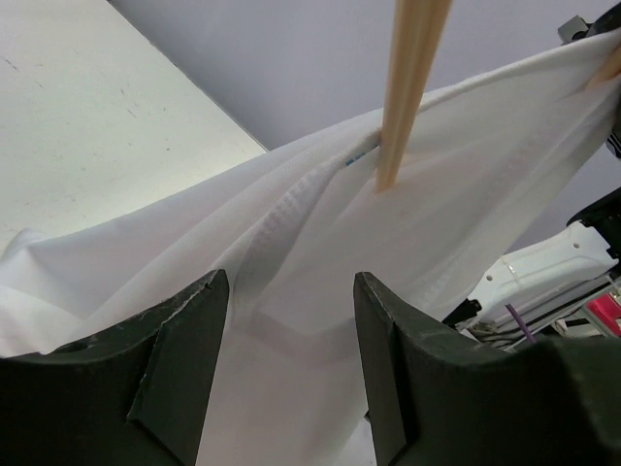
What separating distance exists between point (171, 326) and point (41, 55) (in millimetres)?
540

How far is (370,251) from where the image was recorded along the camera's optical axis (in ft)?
0.570

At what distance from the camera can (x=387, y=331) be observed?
8.9 cm

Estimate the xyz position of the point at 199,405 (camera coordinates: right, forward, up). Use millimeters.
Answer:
(-32, 115, -51)

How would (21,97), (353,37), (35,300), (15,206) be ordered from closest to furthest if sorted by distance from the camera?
(35,300)
(15,206)
(21,97)
(353,37)

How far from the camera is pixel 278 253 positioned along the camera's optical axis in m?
0.156

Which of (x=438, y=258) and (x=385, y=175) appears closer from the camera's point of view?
(x=385, y=175)

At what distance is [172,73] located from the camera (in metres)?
0.646

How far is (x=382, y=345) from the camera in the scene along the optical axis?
9.4 cm

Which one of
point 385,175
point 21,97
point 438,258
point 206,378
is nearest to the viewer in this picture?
point 206,378

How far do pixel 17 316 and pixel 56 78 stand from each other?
339 millimetres

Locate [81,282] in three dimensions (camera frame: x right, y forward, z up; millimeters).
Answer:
(-163, 279, -34)

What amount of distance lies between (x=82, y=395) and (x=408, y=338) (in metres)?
0.060

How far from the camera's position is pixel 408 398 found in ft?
0.238

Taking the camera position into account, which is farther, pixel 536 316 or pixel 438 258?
pixel 536 316

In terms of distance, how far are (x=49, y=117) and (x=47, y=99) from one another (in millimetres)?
31

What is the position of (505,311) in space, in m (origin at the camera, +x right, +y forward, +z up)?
(0.397, 0.744, -0.147)

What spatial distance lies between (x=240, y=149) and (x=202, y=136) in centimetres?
7.0

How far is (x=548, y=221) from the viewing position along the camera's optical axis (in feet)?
2.088

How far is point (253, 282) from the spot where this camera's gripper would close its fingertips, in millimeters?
20

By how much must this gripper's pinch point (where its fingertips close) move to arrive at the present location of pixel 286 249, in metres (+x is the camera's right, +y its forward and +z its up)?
(-0.001, 0.006, 0.012)

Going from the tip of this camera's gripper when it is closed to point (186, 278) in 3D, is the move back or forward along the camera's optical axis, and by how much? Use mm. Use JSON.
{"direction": "forward", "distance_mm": 45}

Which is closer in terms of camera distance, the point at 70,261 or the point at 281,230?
the point at 281,230

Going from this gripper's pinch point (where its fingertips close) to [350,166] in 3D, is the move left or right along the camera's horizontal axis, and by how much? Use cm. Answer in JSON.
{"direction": "right", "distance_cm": 2.3}

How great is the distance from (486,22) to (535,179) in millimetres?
512

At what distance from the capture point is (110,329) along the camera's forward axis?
0.090m

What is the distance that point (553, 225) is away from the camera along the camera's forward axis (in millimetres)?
636
